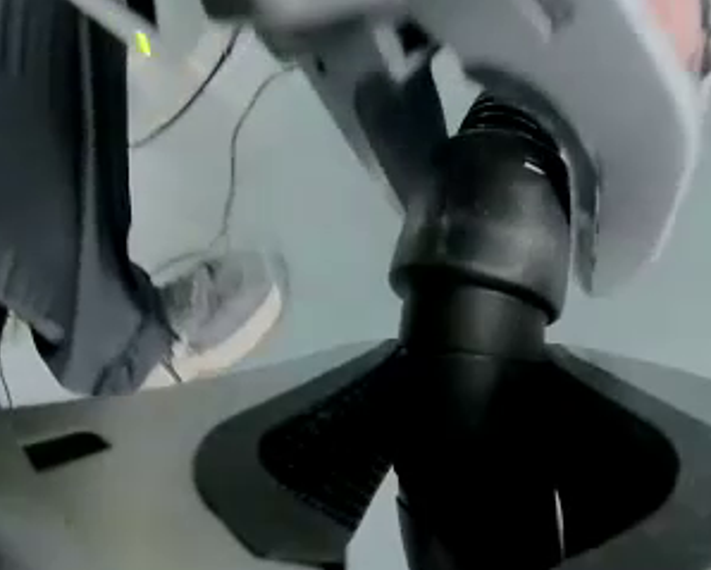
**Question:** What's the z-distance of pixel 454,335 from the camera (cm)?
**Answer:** Around 7.2 centimeters

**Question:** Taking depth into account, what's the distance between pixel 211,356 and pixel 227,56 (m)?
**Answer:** Around 0.738 meters

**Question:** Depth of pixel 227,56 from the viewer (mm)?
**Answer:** Around 779 millimeters

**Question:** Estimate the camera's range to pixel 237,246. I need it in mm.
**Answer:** Around 468 millimeters

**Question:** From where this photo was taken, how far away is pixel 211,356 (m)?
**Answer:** Around 0.385 meters

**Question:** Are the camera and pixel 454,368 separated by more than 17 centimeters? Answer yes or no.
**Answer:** No

